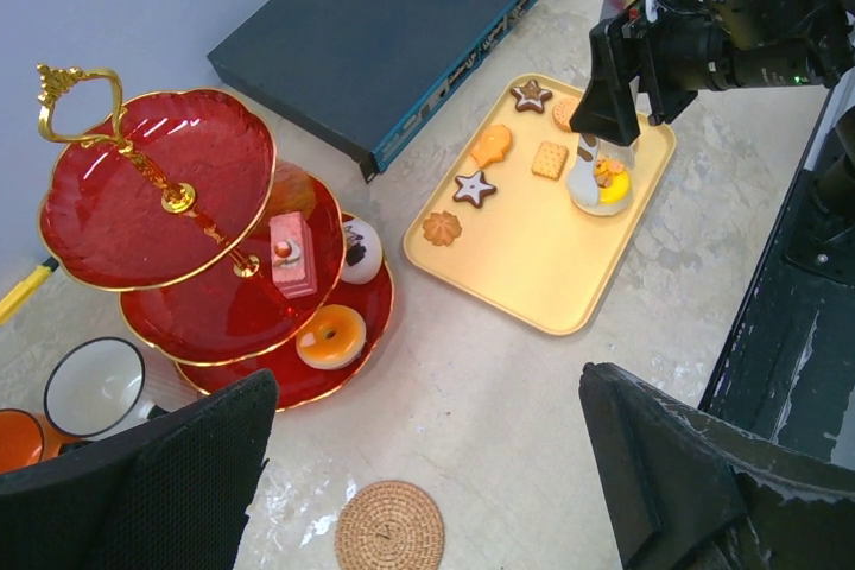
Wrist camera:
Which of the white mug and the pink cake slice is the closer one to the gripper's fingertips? The pink cake slice.
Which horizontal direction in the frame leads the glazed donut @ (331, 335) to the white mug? Left.
